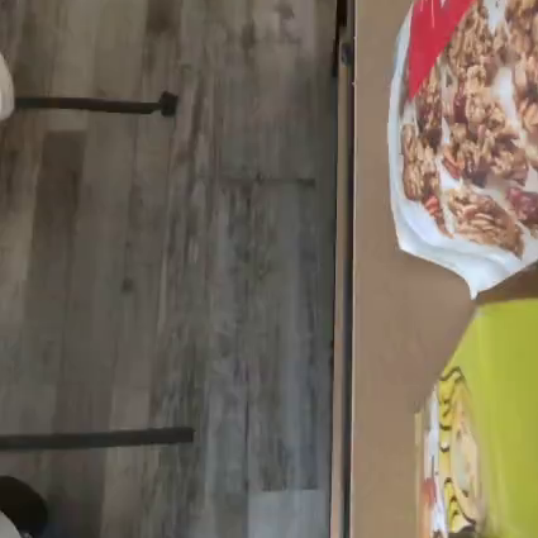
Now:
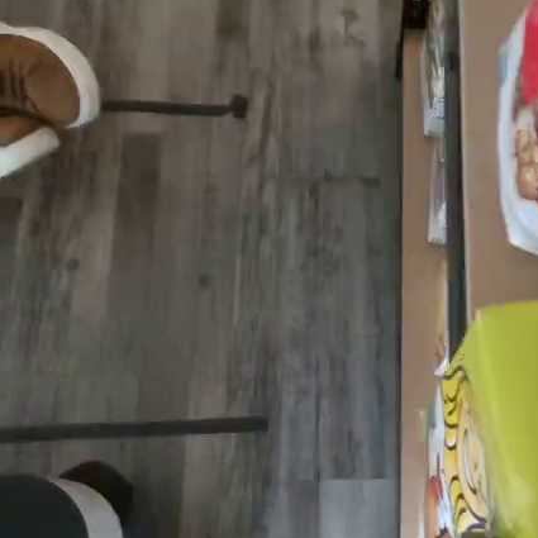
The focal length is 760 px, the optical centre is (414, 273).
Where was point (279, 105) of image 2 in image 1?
[210, 103]
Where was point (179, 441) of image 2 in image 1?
[99, 453]
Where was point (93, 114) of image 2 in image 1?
[7, 111]
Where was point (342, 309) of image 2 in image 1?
[274, 314]
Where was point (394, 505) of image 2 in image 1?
[326, 517]
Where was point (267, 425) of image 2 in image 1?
[193, 436]
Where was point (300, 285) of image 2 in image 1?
[230, 289]
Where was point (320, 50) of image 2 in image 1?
[254, 46]
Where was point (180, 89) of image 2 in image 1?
[105, 84]
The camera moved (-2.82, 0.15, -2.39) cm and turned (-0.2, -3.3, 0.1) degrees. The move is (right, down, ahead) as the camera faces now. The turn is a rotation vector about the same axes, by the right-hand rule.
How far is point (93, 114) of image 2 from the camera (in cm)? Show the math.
Match in image 1: (7, 111)
Lens distortion: small
Corrected for the turn = (7, 111) rotated by (0.2, 3.3, -0.1) degrees = (61, 114)
Parallax in x = 61 − 93 = -32 px
Pixels from centre = 61 − 414 = -353 px
Depth = (focal length × move right − pixels from centre × move ahead) ÷ parallax = (760 × (-2.82) − (-353) × (-2.39)) ÷ (-32) = (-2143.2 − 843.67) ÷ (-32) = -2986.87 ÷ (-32) = 93.3 cm
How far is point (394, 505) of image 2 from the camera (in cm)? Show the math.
Match in image 1: (326, 517)
Lens distortion: small
Corrected for the turn = (326, 517) rotated by (0.2, 3.3, -0.1) degrees = (371, 513)
Parallax in x = 371 − 394 = -23 px
Pixels from centre = 371 − 414 = -43 px
Depth = (focal length × move right − pixels from centre × move ahead) ÷ parallax = (760 × (-2.82) − (-43) × (-2.39)) ÷ (-23) = (-2143.2 − 102.77) ÷ (-23) = -2245.97 ÷ (-23) = 97.7 cm
